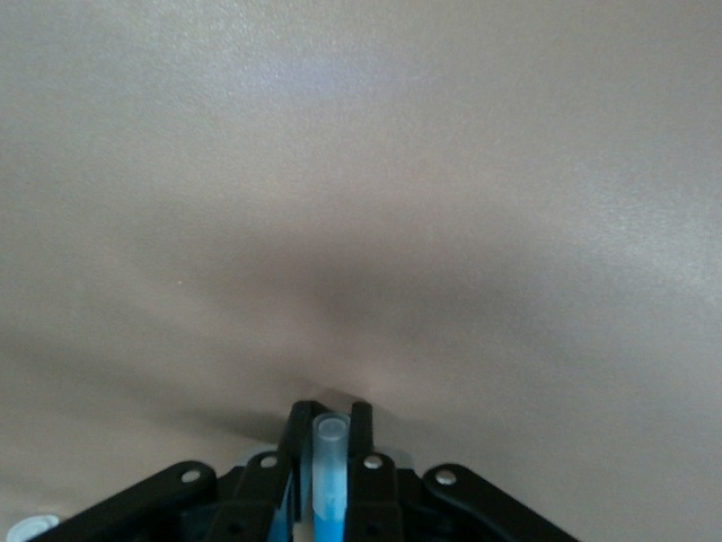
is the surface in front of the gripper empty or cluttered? empty
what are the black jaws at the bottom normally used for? gripping and holding things
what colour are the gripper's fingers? black
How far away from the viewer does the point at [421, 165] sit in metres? about 0.140 m
